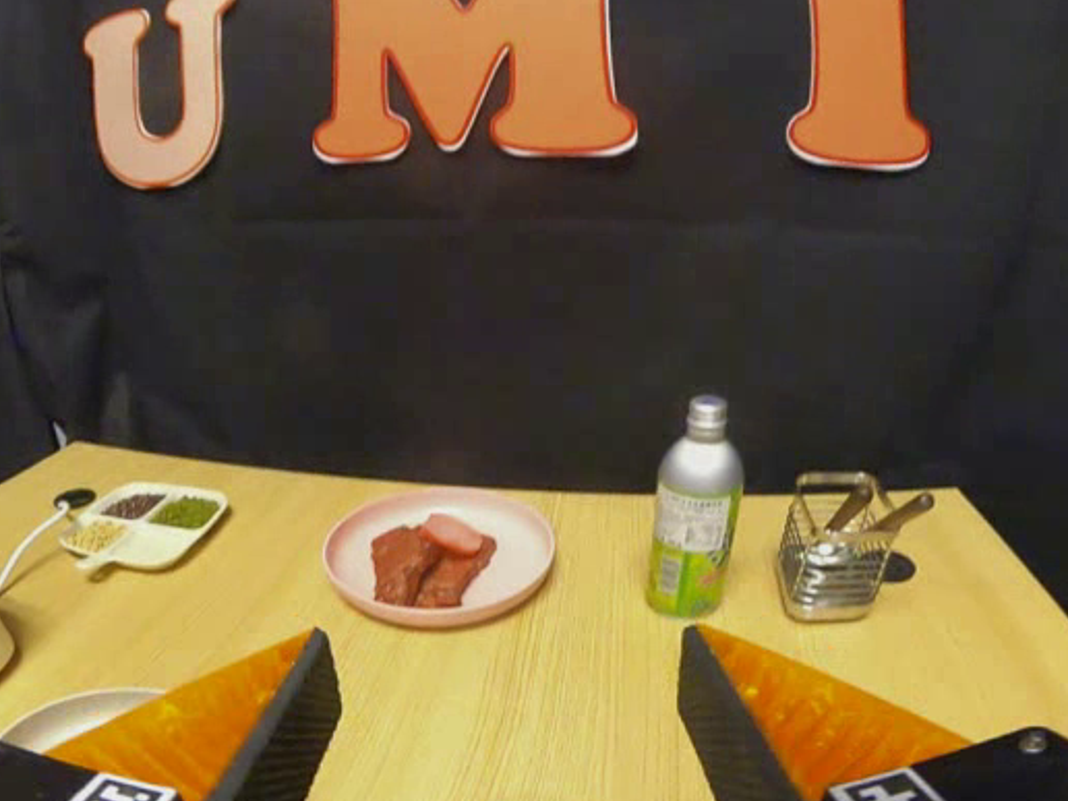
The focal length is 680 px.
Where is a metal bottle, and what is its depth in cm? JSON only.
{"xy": [694, 512], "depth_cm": 44.8}
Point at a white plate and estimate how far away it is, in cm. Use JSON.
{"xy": [67, 719], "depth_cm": 31.4}
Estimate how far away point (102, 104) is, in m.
0.844
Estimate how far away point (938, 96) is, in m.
0.577
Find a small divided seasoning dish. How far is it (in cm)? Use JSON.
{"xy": [145, 522], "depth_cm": 61.3}
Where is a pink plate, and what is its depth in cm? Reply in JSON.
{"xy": [518, 555], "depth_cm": 57.6}
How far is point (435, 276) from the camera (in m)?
0.782
